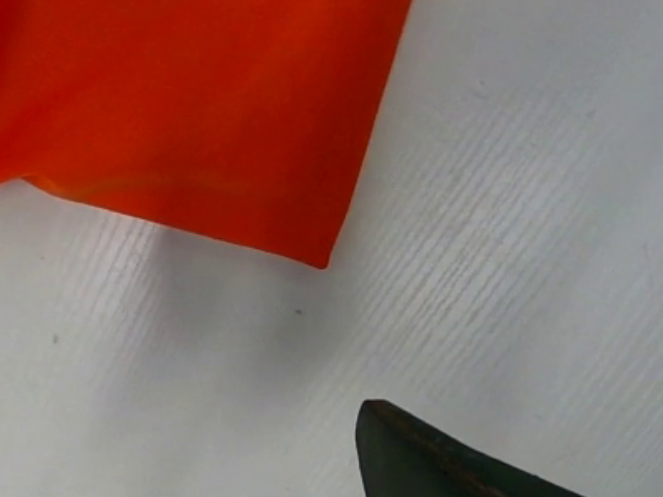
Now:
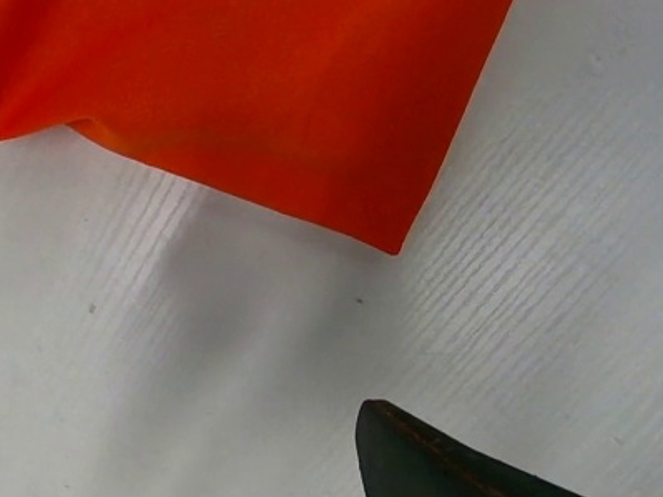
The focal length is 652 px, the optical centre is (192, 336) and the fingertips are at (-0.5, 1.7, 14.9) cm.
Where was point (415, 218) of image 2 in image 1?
[338, 235]
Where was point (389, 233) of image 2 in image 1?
[317, 250]
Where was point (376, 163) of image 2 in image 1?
[298, 190]
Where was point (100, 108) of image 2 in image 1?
[45, 162]
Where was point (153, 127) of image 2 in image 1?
[94, 174]
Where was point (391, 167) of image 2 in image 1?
[311, 192]
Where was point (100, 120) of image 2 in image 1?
[46, 173]
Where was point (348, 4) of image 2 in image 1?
[256, 54]
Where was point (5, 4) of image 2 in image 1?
out of view
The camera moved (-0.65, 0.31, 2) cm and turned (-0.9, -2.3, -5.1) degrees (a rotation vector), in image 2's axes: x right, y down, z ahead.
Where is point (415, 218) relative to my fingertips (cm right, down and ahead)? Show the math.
Same point in image 1: (338, 235)
Lens distortion: small
With the camera's turn undone = (338, 235) rotated by (0.9, 2.3, 5.1) degrees = (375, 238)
Parallax in x = 375 - 415 = -40 px
Pixels from centre = 375 - 192 = 183 px
Depth = (focal length × move right - pixels from centre × move ahead) / parallax = (652 × (-0.65) - 183 × 2) / (-40) = (-423.8 - 366) / (-40) = -789.8 / (-40) = 19.7 cm
Right of the camera = (x - centre x) × depth / focal length = (415 - 192) × 19.7 / 652 = 6.7 cm
Down from the camera = (y - centre y) × depth / focal length = (218 - 336) × 19.7 / 652 = -3.6 cm
Offset = (right, down, depth) - fingertips = (6.7, -3.6, 19.7) - (-0.5, 1.7, 14.9) = (7.2, -5.3, 4.8) cm
If I closed now, would that point be between the fingertips? no
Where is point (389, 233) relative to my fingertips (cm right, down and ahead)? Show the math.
Same point in image 1: (317, 250)
Lens distortion: small
With the camera's turn undone = (317, 250) rotated by (0.9, 2.3, 5.1) degrees = (352, 252)
Parallax in x = 352 - 389 = -37 px
Pixels from centre = 352 - 192 = 160 px
Depth = (focal length × move right - pixels from centre × move ahead) / parallax = (652 × (-0.65) - 160 × 2) / (-37) = (-423.8 - 320) / (-37) = -743.8 / (-37) = 20.1 cm
Right of the camera = (x - centre x) × depth / focal length = (389 - 192) × 20.1 / 652 = 6.1 cm
Down from the camera = (y - centre y) × depth / focal length = (233 - 336) × 20.1 / 652 = -3.2 cm
Offset = (right, down, depth) - fingertips = (6.1, -3.2, 20.1) - (-0.5, 1.7, 14.9) = (6.6, -4.9, 5.2) cm
If I closed now, would that point be between the fingertips? no
